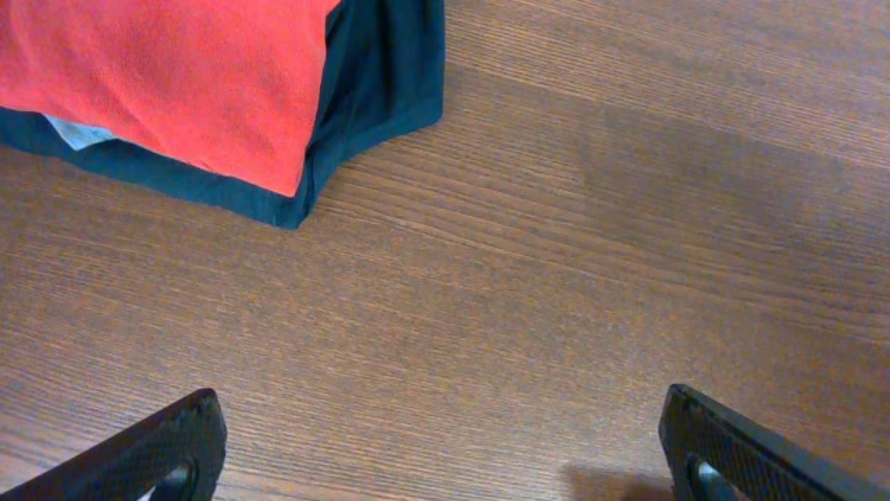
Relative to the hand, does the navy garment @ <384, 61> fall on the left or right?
With the gripper as reference, the navy garment @ <384, 61> sits to the left.

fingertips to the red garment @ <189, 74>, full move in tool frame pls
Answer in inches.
Measured from the fingertips in the tool frame, the red garment @ <189, 74> lies 3.6 in left, 2.3 in up and 4.0 in forward.

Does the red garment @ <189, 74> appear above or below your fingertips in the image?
The red garment @ <189, 74> appears above the fingertips in the image.

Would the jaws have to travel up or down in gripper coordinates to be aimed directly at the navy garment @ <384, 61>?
For pointing at the navy garment @ <384, 61>, the required vertical shift in gripper coordinates is up.

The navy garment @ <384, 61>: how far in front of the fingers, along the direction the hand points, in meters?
The navy garment @ <384, 61> lies ahead of the gripper tips, along the gripper axis, by 0.202 m.

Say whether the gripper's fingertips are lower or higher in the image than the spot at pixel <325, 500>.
In the image, the gripper's fingertips appear higher than the spot at pixel <325, 500>.

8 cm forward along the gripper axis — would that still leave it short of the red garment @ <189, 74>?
yes

